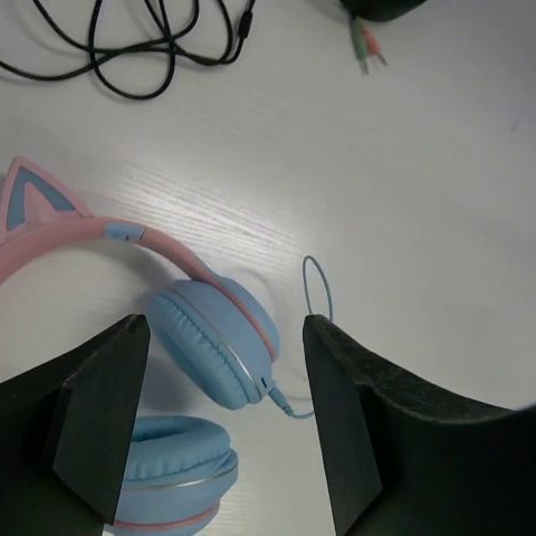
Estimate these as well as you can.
To stop the headphones at pixel (213, 328) from being pushed sideways into the pink headband at pixel (42, 218), which side of the headphones at pixel (213, 328) should a stopper go on, left or right, as the camera sees it?
left
If the pink headband at pixel (42, 218) got shoved toward the headphones at pixel (213, 328), would it move to the right from the camera's view?
yes
